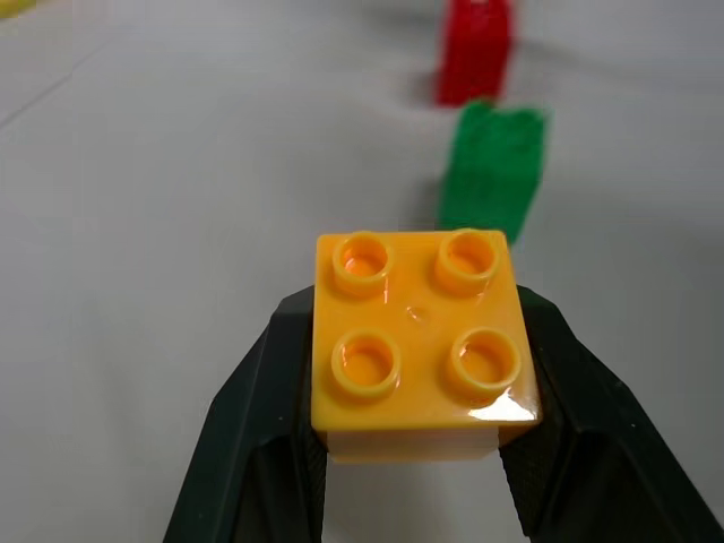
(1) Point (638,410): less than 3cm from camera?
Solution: no
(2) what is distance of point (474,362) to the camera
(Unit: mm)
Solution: roughly 68mm
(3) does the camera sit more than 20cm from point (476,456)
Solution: no
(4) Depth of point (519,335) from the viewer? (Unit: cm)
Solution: roughly 7.1cm
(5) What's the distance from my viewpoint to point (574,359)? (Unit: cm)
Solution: roughly 6.8cm
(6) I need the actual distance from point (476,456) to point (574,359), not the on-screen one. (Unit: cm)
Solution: roughly 2.6cm
